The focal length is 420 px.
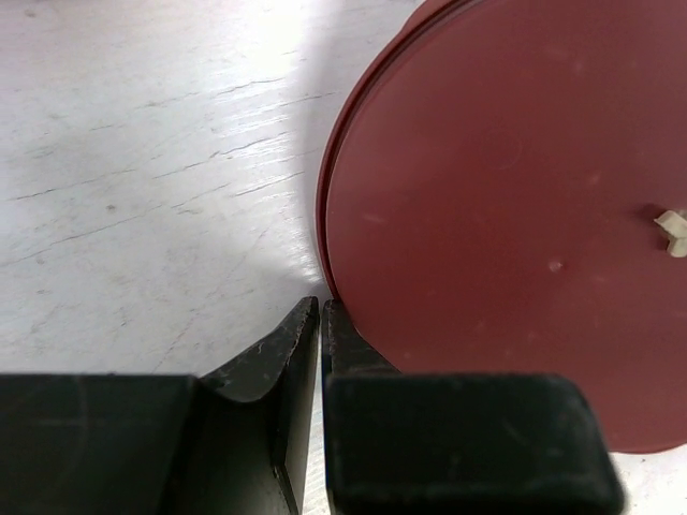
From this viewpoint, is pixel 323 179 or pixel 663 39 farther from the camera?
pixel 323 179

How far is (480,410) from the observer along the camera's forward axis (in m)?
0.032

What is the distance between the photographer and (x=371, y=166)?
0.370 ft

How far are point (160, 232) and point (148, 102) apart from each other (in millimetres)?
39

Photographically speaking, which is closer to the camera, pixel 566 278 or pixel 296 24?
pixel 566 278

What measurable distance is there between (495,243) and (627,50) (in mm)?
49

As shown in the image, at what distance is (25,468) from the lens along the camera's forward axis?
1.18 inches

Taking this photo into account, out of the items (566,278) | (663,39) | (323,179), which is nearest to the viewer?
(663,39)

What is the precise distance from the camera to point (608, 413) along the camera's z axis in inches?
4.86

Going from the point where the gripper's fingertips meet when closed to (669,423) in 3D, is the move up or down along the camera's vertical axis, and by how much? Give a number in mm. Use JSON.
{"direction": "down", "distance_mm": 30}

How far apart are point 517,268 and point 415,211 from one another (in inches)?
1.22

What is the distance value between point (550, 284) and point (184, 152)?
112 millimetres

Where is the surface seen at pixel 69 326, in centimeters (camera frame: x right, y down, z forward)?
(-8.1, 2.0, 12.8)

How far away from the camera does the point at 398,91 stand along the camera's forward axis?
0.331 feet

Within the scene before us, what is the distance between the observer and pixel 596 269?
0.347 ft

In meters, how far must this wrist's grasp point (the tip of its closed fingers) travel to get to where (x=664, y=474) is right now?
0.231

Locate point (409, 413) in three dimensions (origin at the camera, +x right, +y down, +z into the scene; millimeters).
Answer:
(6, 12, 32)

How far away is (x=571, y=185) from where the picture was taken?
9.9cm

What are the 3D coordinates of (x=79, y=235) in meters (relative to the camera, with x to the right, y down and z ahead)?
(-0.076, -0.008, 0.124)

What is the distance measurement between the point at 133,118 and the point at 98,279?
0.050 metres

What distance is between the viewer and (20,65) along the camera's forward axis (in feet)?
0.370

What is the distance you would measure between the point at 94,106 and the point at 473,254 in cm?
11.5

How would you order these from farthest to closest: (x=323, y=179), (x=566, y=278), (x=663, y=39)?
1. (x=323, y=179)
2. (x=566, y=278)
3. (x=663, y=39)

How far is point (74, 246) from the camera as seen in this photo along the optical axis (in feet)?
0.408

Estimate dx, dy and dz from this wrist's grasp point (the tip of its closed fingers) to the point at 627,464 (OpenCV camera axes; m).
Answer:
(0.161, 0.091, 0.073)

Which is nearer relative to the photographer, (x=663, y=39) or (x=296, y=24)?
(x=663, y=39)

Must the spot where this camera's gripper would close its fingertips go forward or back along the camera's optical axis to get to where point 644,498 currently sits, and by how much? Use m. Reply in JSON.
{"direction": "forward", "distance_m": 0.082}
